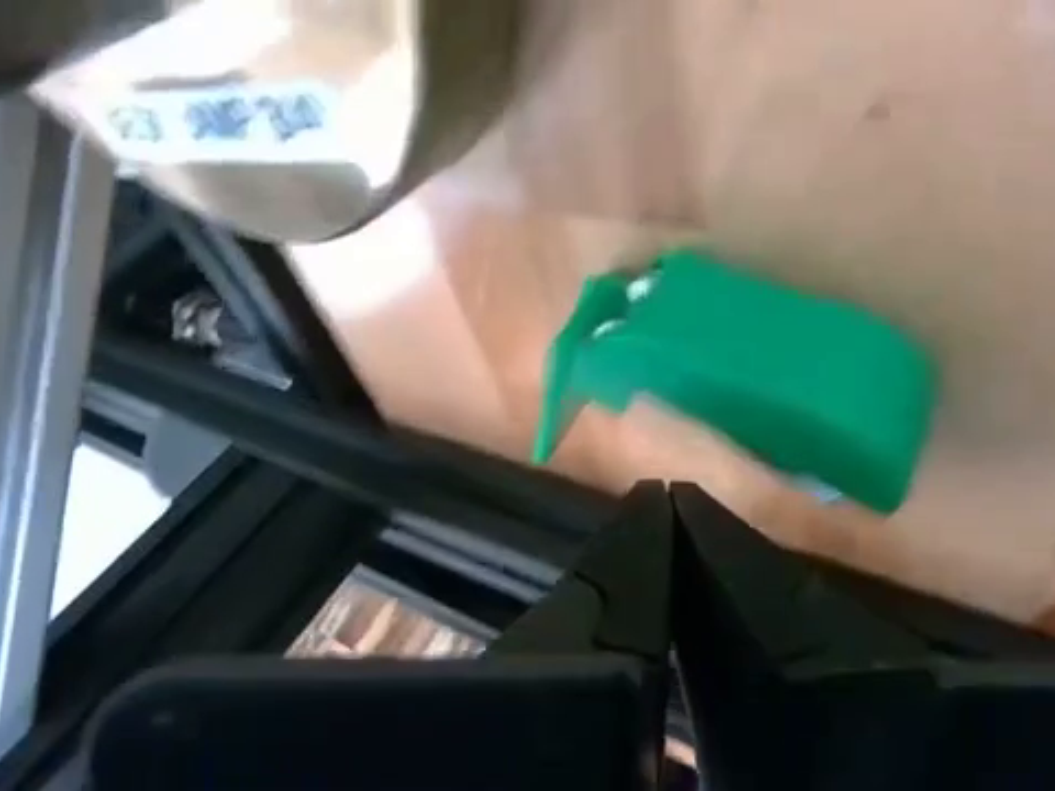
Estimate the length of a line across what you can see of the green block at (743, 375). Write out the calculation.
Real size ≈ 4.6 cm
Edge pixels: (549, 347), (932, 403)
Size in the image = sqrt((932 - 549)^2 + (403 - 347)^2) = 387 px
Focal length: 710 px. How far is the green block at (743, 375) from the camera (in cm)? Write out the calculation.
Distance from the camera = focal length * real size / size in the image = 710 * 4.6 / 387 = 8.4 cm
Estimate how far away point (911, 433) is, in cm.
7.8
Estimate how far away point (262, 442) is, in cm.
16.6
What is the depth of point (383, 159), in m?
0.072
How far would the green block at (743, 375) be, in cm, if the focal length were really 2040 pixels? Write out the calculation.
Distance from the camera = focal length * real size / size in the image = 2040 * 4.6 / 387 = 24.2 cm
